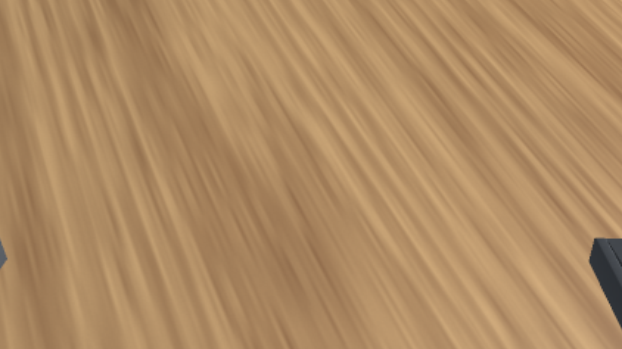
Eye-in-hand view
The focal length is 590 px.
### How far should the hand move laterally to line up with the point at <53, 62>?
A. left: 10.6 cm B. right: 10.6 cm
A. left: 10.6 cm

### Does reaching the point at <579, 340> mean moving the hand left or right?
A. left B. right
B. right

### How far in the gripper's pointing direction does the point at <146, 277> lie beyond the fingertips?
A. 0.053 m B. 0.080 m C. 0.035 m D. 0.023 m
A. 0.053 m

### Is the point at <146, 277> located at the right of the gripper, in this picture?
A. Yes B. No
B. No

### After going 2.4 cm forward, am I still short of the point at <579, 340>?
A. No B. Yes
B. Yes

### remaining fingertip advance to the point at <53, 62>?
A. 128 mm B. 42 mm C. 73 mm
A. 128 mm

